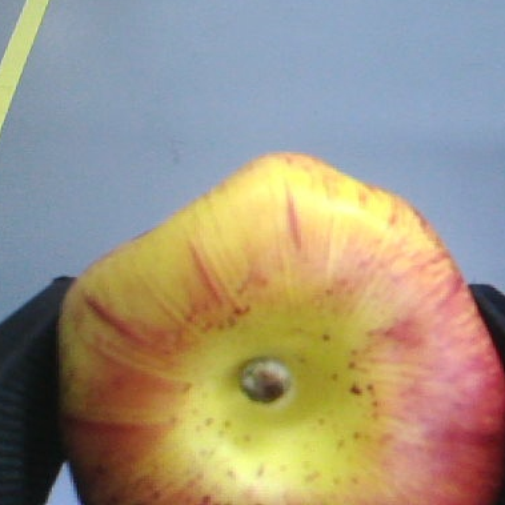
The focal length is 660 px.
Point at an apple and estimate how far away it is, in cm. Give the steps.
Position in the image: (284, 345)
Edges: (59, 329), (485, 329)
Size in pixels = 485 − 59 = 426 px
Actual size ≈ 6.5 cm
Depth = focal length × actual size / size in pixels = 660 × 6.5 / 426 = 10.1 cm
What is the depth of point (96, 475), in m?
0.095
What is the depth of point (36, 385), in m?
0.096
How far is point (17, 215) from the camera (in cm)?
127.0
